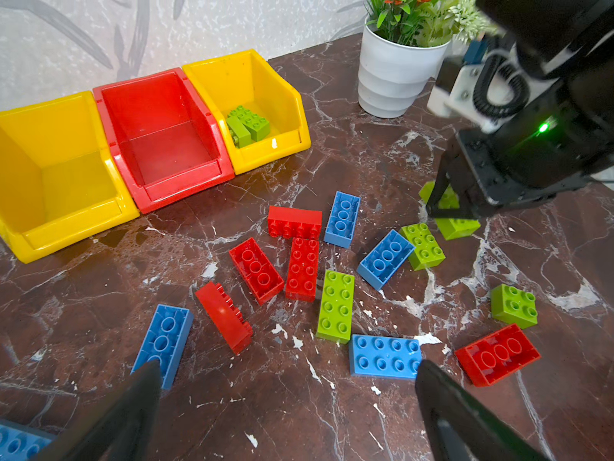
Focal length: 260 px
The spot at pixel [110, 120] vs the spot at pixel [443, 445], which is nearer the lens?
The spot at pixel [443, 445].
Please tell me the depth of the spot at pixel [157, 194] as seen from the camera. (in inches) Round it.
12 in.
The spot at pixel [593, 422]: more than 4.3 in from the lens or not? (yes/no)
Yes.
